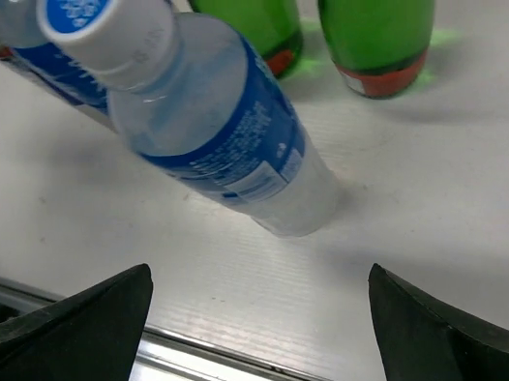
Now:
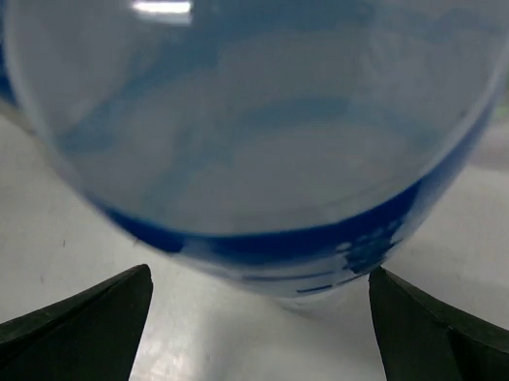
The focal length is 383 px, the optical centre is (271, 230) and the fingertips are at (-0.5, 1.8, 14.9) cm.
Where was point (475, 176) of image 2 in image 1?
[412, 129]
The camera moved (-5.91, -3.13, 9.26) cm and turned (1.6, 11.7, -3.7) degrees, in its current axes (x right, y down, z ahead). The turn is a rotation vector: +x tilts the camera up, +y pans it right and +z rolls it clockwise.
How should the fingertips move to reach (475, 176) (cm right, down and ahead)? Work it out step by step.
Match in image 1: (412, 129)
Lens distortion: small
Without the rotation = (412, 129) rotated by (-1.6, -11.7, 3.7) degrees = (333, 152)
Parallax in x = 333 - 475 = -142 px
Pixels from centre = 333 - 271 = 62 px
Depth = (focal length * move right - pixels from centre * move ahead) / parallax = (383 * (-5.91) - 62 * 9.26) / (-142) = (-2263.53 - 574.12) / (-142) = -2837.65 / (-142) = 20.0 cm
Right of the camera = (x - centre x) * depth / focal length = (475 - 271) * 20.0 / 383 = 10.7 cm
Down from the camera = (y - centre y) * depth / focal length = (176 - 230) * 20.0 / 383 = -2.8 cm
Offset = (right, down, depth) - fingertips = (10.7, -2.8, 20.0) - (-0.5, 1.8, 14.9) = (11.2, -4.6, 5.1) cm
If I closed now, would that point be between the fingertips? no
